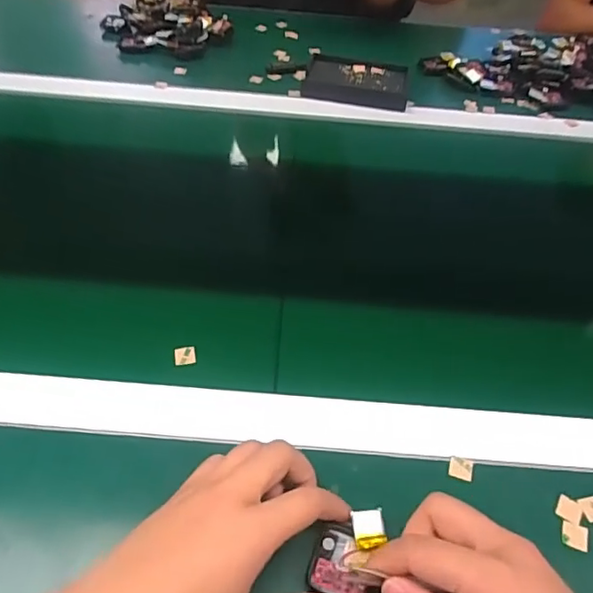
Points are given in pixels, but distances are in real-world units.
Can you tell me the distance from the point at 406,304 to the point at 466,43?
0.56 metres

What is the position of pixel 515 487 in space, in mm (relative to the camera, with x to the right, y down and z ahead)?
(146, 128, 362)

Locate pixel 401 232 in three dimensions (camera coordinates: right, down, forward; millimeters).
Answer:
(240, -147, 1232)

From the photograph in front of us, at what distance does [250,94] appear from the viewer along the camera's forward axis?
708 millimetres

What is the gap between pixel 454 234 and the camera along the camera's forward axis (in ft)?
4.16

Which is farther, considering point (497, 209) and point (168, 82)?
point (497, 209)

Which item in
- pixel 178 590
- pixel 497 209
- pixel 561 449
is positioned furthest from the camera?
pixel 497 209

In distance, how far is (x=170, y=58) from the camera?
0.76 meters

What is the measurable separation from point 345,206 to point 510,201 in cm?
39.9

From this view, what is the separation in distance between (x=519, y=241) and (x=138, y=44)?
92.6 centimetres

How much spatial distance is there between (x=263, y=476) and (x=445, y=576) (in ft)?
0.35

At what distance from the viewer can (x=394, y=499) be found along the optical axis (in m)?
0.36

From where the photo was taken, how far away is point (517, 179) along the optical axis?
1.24 metres

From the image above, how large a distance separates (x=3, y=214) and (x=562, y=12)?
157.9cm

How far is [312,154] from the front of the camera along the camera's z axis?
1.33 m

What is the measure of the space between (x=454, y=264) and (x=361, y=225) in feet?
0.84

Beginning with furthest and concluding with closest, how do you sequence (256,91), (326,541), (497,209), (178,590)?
(497,209) → (256,91) → (326,541) → (178,590)

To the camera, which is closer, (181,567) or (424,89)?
(181,567)

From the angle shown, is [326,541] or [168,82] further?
[168,82]

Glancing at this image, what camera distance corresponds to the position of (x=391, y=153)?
50.94 inches

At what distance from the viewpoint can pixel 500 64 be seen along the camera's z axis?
80.1 centimetres

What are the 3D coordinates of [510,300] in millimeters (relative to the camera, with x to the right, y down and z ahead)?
(508, 9, 1279)

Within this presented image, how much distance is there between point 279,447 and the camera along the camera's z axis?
0.33 meters
